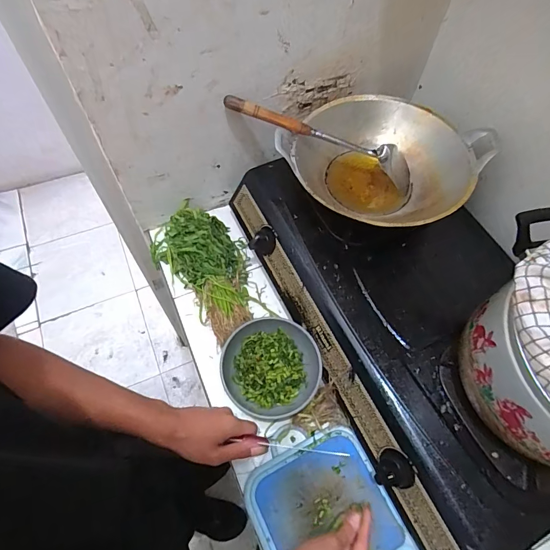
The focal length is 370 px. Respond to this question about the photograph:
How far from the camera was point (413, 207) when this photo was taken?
2.029 ft

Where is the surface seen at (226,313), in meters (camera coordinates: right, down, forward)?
(-0.084, 0.068, 0.641)

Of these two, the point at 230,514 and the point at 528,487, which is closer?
the point at 528,487

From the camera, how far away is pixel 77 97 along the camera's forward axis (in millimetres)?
500

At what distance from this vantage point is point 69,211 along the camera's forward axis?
1.679 meters

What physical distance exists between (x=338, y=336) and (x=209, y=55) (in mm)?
455

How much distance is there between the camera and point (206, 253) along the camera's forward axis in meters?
0.678

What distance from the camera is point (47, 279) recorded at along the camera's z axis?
5.009ft

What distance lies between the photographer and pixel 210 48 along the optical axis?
0.515 metres

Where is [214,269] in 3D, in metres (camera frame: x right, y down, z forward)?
(-0.113, -0.009, 0.682)

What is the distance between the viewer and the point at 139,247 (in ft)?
3.044

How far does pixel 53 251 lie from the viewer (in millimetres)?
1612

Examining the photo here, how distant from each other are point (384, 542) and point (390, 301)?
343 millimetres

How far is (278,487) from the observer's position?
0.552m

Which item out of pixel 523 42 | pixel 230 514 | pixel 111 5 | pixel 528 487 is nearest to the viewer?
pixel 111 5

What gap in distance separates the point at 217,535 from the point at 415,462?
95.7cm

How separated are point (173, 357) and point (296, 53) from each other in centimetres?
116.8

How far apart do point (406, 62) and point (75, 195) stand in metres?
1.541

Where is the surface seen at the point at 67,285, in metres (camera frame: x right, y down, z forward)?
(-0.860, 0.045, 1.532)

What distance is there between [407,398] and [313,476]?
0.185m

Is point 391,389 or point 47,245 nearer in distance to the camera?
point 391,389

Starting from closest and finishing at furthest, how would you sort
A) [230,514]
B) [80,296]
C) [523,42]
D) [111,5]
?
[111,5]
[523,42]
[230,514]
[80,296]

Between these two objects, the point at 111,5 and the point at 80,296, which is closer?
the point at 111,5
